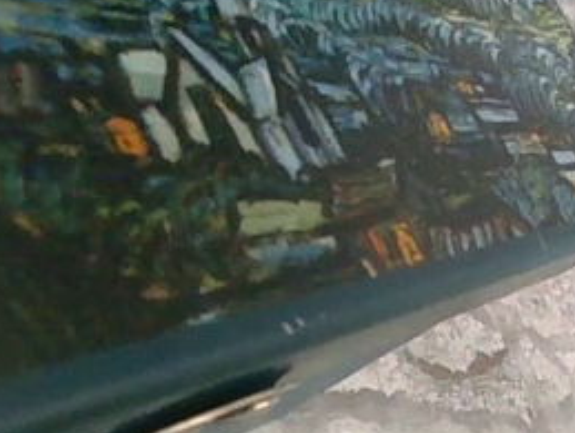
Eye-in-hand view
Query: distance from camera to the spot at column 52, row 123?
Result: 5 centimeters
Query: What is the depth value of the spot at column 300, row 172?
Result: 6 centimeters
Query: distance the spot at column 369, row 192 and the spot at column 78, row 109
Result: 2 centimeters
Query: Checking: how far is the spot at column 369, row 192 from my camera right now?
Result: 7 centimeters
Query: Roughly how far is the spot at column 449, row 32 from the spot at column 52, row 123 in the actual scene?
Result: 5 centimeters
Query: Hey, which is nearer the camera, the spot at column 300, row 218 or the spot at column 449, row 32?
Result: the spot at column 300, row 218
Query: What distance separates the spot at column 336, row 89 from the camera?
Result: 7 centimeters
